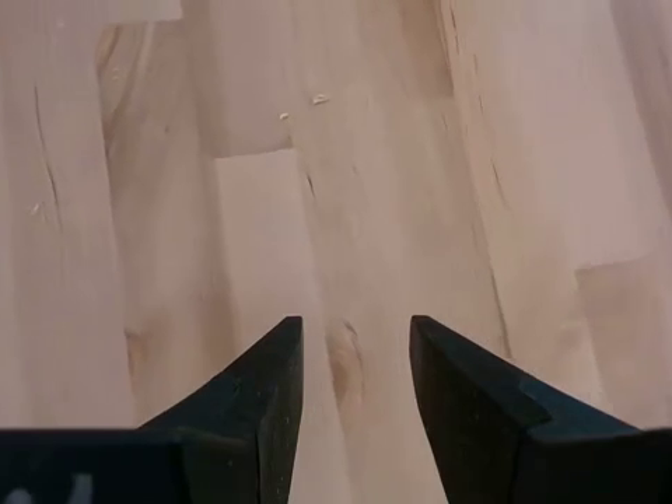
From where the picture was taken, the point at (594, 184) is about 257 millimetres away.
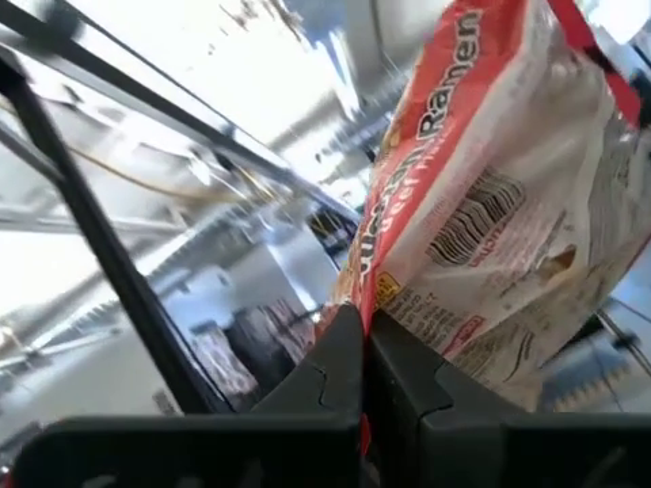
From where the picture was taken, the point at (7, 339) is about 4444 millimetres away.
